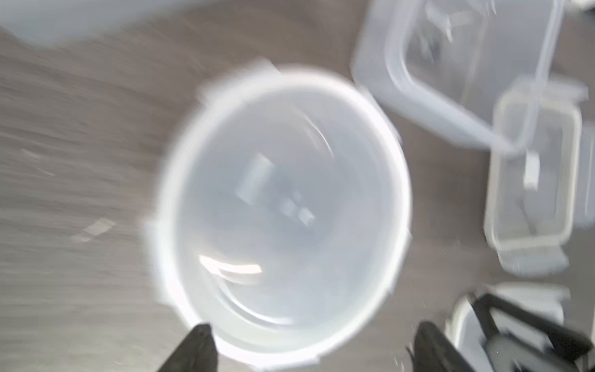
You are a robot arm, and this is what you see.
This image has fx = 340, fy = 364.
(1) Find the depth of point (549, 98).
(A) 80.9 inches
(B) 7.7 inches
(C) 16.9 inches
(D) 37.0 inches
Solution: C
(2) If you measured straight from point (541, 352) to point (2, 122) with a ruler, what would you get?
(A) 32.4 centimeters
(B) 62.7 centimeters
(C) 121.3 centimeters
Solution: A
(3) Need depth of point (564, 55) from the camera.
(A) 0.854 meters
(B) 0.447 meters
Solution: B
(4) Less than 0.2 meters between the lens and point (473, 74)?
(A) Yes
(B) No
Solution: B
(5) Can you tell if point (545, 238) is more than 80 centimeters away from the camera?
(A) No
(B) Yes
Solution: A
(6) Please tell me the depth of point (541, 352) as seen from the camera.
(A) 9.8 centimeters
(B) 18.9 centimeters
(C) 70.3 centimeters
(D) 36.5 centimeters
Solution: B
